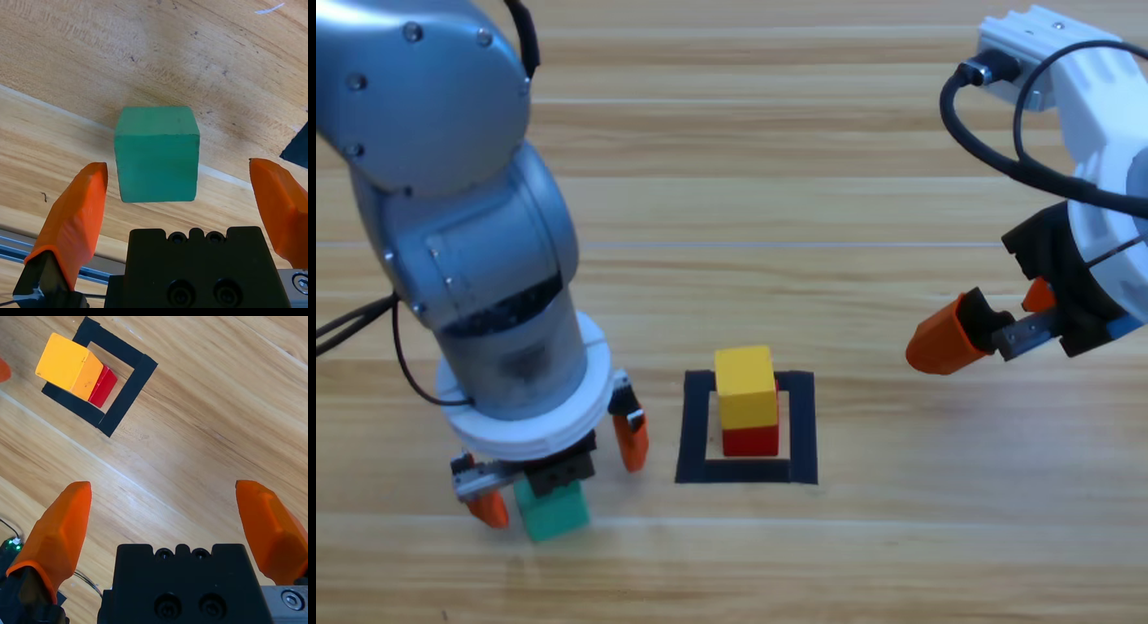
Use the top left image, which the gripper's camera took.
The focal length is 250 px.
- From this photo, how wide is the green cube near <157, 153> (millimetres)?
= 40
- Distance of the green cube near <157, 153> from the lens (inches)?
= 4.8
